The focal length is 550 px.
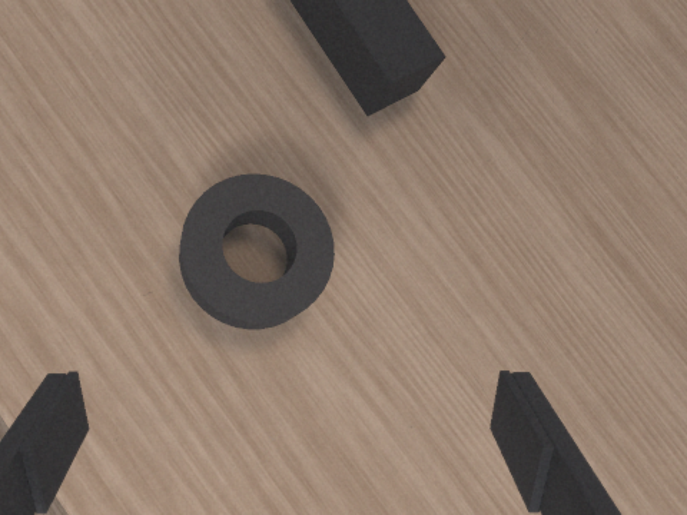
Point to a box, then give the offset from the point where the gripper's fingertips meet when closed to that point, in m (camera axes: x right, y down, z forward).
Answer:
(374,47), offset (0.028, -0.135, 0.118)

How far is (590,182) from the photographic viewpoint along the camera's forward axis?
1.057 ft

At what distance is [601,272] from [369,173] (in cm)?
13.8

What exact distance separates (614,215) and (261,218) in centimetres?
20.4

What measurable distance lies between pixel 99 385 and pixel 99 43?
6.21 inches

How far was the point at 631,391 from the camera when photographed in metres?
0.294

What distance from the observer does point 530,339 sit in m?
0.283

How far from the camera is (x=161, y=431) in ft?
0.710

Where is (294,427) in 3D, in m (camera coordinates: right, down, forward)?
(-0.021, 0.073, 0.234)

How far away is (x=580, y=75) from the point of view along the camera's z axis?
1.122 ft

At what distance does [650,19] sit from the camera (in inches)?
14.76

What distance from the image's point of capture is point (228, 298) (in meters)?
0.220

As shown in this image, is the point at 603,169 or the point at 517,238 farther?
the point at 603,169

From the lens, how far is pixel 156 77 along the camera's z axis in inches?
10.04

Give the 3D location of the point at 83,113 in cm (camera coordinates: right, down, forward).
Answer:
(-11.7, -6.5, 23.9)

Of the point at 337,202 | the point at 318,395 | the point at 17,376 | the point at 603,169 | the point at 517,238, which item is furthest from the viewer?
the point at 603,169

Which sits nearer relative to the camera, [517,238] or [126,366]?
[126,366]

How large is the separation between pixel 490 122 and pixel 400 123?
2.15 inches
